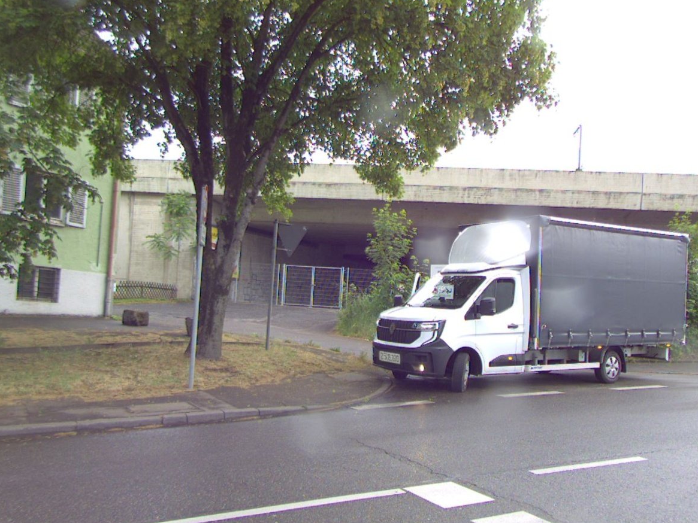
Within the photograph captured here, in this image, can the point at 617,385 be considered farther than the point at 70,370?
Yes

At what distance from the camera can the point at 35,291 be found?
16396mm

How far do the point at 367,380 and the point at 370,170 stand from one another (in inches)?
255

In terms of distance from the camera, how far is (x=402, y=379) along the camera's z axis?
36.8 ft

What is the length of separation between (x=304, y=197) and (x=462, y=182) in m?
8.63

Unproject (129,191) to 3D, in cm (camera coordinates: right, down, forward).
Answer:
(-1215, -370, 3242)

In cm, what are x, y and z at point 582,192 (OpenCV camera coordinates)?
(1144, -320, 2972)

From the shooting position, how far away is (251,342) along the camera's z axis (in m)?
13.2

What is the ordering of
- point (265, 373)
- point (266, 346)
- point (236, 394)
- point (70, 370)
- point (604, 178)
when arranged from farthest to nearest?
point (604, 178) > point (266, 346) > point (265, 373) > point (70, 370) > point (236, 394)

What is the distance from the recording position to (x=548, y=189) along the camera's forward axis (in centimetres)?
2992

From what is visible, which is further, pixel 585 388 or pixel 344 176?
pixel 344 176

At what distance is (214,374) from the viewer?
9.89 m

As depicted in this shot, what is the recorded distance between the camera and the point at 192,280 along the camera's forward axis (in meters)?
9.43

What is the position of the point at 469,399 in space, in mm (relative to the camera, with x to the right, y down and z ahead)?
(2203, 2445, 10808)

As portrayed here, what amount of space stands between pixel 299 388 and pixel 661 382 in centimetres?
755

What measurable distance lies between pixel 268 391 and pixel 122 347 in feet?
12.5

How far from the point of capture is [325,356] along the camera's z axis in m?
12.6

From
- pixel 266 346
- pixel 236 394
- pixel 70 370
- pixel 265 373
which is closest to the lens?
pixel 236 394

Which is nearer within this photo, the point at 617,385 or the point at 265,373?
the point at 265,373

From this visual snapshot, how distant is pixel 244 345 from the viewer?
1232 centimetres

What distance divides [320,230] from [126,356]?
29282 millimetres

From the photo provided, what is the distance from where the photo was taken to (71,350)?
10.6m

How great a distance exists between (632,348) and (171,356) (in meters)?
10.8
